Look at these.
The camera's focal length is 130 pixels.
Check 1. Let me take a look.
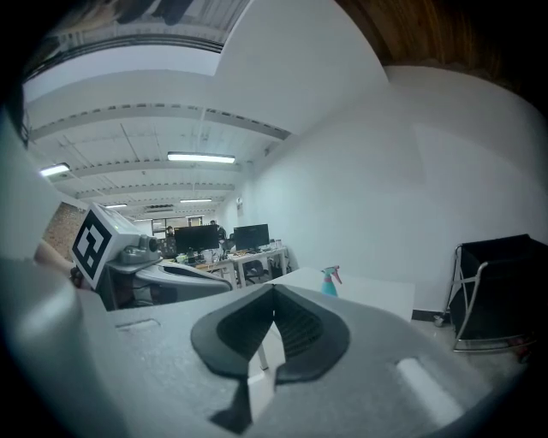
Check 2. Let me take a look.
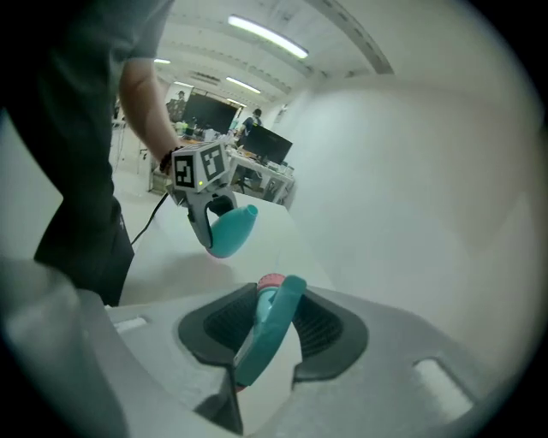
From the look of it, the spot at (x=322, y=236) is 1.3 metres from the camera.
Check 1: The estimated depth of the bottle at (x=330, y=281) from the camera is 0.4 metres.
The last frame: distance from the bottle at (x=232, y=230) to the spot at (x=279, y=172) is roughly 1.6 metres
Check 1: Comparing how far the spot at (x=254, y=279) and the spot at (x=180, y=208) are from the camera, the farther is the spot at (x=180, y=208).
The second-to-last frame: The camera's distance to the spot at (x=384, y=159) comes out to 1.0 metres.
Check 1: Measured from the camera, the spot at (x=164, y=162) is 2.1 metres away.
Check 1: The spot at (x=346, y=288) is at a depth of 0.6 metres.
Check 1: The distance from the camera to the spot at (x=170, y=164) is 2.2 metres.
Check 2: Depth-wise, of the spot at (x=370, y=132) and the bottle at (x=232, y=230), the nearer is the bottle at (x=232, y=230).
